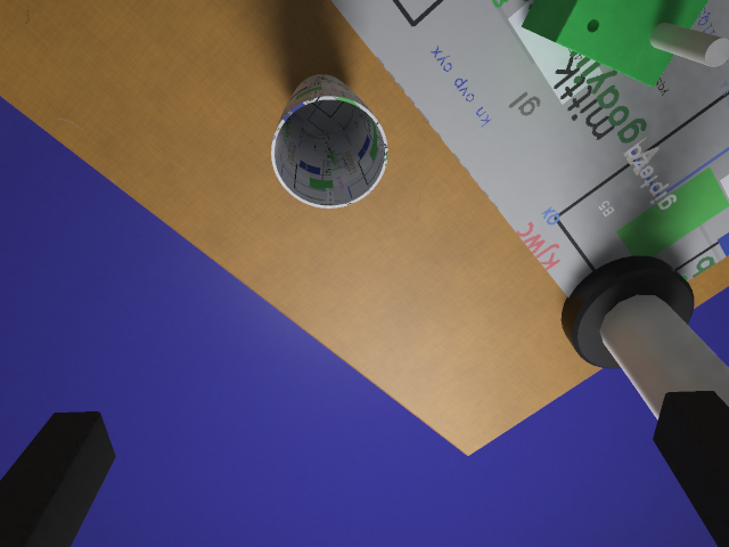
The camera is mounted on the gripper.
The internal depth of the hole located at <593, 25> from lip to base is 0.4 cm.
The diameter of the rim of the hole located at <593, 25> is 0.6 cm.
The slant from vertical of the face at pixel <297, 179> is 5°.
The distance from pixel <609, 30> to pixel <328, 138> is 15.3 cm.
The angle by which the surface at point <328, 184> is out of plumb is 5°.
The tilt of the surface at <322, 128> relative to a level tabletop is 0°.
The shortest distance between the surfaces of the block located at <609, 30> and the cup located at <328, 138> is 9.3 cm.
